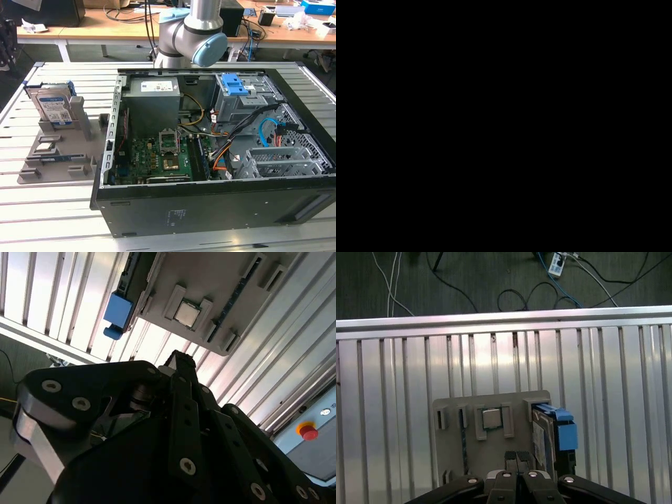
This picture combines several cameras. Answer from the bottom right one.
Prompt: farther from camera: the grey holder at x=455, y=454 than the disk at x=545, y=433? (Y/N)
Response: Y

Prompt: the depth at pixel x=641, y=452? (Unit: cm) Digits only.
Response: 38.4

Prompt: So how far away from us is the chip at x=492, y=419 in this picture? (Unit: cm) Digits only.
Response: 35.8

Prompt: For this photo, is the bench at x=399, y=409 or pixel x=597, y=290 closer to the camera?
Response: bench at x=399, y=409

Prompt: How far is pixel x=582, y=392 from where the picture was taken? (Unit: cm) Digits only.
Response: 38.8

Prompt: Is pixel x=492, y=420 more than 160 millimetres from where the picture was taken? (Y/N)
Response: Y

